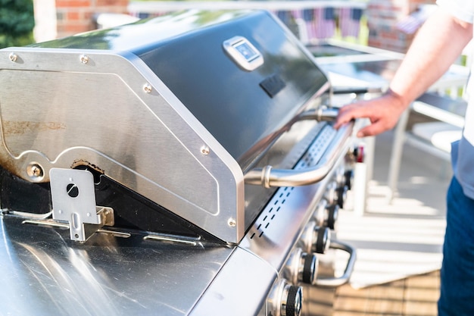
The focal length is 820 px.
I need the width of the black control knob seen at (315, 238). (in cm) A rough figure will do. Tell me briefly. The real width of the black control knob seen at (315, 238) is roughly 6 cm.
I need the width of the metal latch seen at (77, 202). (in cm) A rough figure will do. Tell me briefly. The real width of the metal latch seen at (77, 202) is roughly 8 cm.
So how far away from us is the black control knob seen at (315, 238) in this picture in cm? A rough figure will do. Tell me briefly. The black control knob seen at (315, 238) appears at a camera distance of 164 cm.
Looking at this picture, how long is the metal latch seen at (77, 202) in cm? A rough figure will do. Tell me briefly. The object referred to as the metal latch seen at (77, 202) is roughly 13 cm long.
